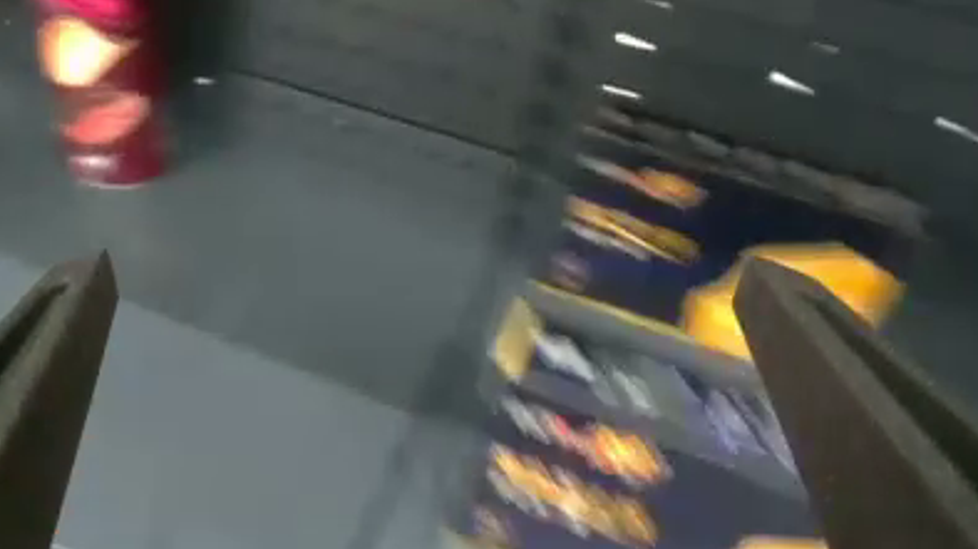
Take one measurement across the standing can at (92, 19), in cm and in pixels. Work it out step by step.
Physical size ≈ 6.1 cm
Edges: (39, 25), (157, 12)
Size in pixels = √((157 − 39)² + (25 − 12)²) = 119 px
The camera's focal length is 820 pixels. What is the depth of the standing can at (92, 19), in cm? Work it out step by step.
Distance from the camera = focal length × physical size / size in pixels = 820 × 6.1 / 119 = 42.0 cm
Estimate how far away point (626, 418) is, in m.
0.286
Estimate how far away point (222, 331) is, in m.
0.414
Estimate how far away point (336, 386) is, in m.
0.399
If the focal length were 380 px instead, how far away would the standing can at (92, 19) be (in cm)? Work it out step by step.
Distance from the camera = focal length × physical size / size in pixels = 380 × 6.1 / 119 = 19.5 cm
